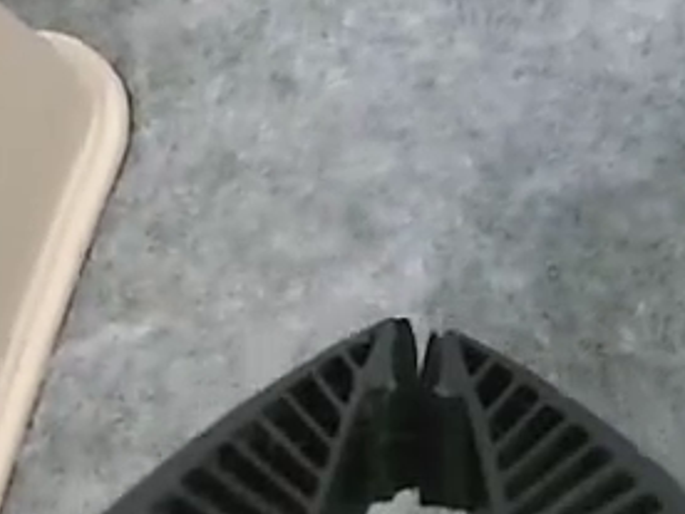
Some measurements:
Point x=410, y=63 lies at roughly 19.4 cm from the camera.
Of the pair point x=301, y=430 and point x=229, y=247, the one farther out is point x=229, y=247.
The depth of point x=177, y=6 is 21.0 cm.
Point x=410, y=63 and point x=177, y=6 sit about 4.6 cm from each other.
